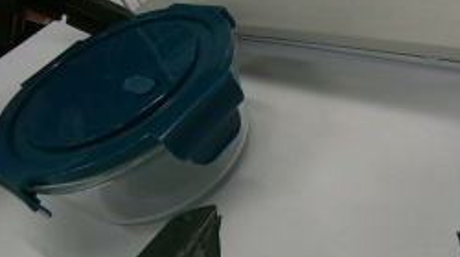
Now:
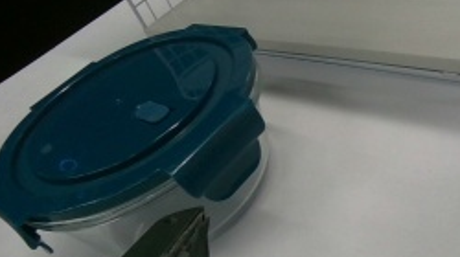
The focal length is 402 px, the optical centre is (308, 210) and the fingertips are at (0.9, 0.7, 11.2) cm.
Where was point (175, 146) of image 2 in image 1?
[162, 115]
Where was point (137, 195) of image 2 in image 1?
[127, 159]
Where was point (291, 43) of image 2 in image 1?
[274, 28]
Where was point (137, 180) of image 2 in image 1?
[127, 146]
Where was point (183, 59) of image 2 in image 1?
[166, 36]
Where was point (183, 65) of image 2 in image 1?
[166, 42]
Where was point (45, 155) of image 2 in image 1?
[39, 125]
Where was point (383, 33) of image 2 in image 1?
[365, 20]
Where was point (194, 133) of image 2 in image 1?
[178, 103]
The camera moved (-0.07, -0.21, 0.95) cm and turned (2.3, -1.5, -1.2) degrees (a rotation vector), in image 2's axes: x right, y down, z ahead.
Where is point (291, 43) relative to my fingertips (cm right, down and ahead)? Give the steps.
Same point in image 1: (274, 28)
Lens distortion: small
Corrected for the turn = (274, 28) rotated by (-2.3, 1.5, 1.2) degrees = (289, 47)
Parallax in y = 47 - 43 = 4 px, too small to triangulate
Estimated depth ~ 31.2 cm
Right of the camera = (x - centre x) * depth / focal length = (291 - 308) * 31.2 / 402 = -1.3 cm
Down from the camera = (y - centre y) * depth / focal length = (43 - 210) * 31.2 / 402 = -13.0 cm
From the fingertips = (right, down, depth) - fingertips = (-1.3, -13.0, 31.2) - (0.9, 0.7, 11.2) = (-2.2, -13.7, 20.0) cm
Between the fingers? no
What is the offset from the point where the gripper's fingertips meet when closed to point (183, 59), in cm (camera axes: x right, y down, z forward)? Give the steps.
Same point in image 1: (166, 36)
Lens distortion: small
Corrected for the turn = (166, 36) rotated by (-2.3, 1.5, 1.2) degrees = (183, 54)
Parallax in y = 54 - 59 = -5 px, too small to triangulate
Estimated depth ~ 22.3 cm
Right of the camera = (x - centre x) * depth / focal length = (183 - 308) * 22.3 / 402 = -6.9 cm
Down from the camera = (y - centre y) * depth / focal length = (59 - 210) * 22.3 / 402 = -8.4 cm
From the fingertips = (right, down, depth) - fingertips = (-6.9, -8.4, 22.3) - (0.9, 0.7, 11.2) = (-7.8, -9.1, 11.1) cm
Between the fingers? no
